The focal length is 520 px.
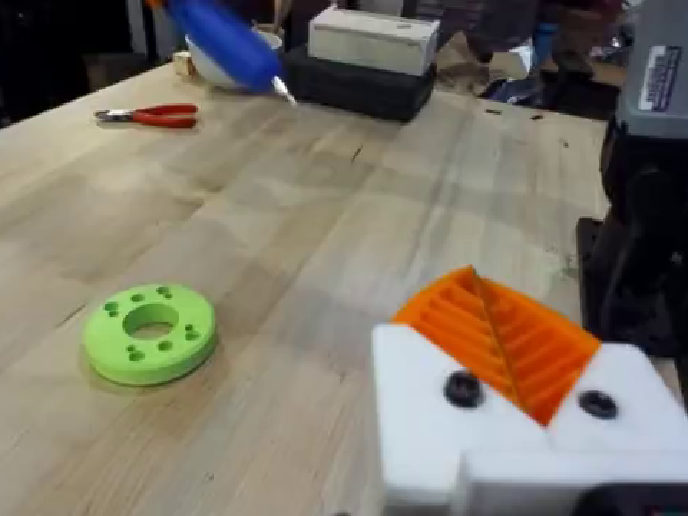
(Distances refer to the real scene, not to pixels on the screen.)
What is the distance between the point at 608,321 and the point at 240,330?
29.3cm

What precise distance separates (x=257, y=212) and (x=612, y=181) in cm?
33.1

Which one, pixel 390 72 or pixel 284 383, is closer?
pixel 284 383

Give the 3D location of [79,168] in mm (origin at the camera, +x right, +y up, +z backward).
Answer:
(-299, 101, -594)

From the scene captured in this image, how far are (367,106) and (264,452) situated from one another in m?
0.601

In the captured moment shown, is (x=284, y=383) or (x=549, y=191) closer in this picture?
(x=284, y=383)

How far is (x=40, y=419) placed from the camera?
32.3 centimetres

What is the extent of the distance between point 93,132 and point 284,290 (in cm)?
40.6

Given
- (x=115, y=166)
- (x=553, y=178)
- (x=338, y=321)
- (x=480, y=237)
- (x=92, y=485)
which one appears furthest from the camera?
(x=553, y=178)

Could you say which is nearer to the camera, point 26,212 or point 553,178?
point 26,212

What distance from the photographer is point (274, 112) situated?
790 millimetres

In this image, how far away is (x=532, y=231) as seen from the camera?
1.841 feet

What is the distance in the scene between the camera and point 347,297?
1.457 feet

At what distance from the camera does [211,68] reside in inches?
31.92

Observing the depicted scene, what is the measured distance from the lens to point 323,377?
368 millimetres

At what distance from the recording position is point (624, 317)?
0.425 metres

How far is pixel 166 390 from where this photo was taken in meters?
0.348

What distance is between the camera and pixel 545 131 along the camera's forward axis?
82.0 cm

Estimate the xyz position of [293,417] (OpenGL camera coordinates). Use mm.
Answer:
(-33, -104, -339)

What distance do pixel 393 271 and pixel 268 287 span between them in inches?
4.53

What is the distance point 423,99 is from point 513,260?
16.52 inches

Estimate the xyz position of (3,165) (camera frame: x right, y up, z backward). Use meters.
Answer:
(-0.379, 0.103, -0.585)

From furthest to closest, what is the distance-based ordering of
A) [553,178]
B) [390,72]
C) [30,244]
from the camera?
[390,72]
[553,178]
[30,244]
